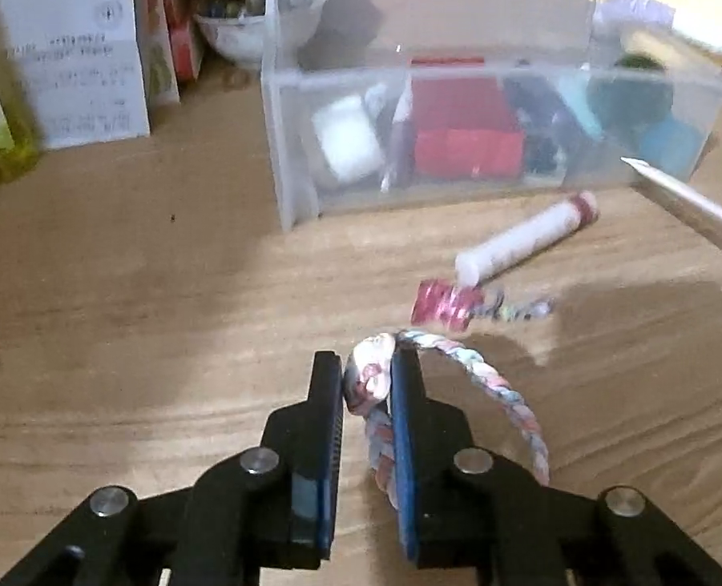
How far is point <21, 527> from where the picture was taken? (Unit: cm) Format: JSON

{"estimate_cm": 13.2}

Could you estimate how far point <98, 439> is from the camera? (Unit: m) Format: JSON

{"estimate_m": 0.160}

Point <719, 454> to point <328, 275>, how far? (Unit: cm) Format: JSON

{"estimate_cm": 18.2}

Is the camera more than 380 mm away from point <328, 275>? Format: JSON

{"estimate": false}

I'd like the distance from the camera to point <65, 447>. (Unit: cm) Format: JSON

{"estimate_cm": 15.6}

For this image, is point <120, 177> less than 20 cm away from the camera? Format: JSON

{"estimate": false}

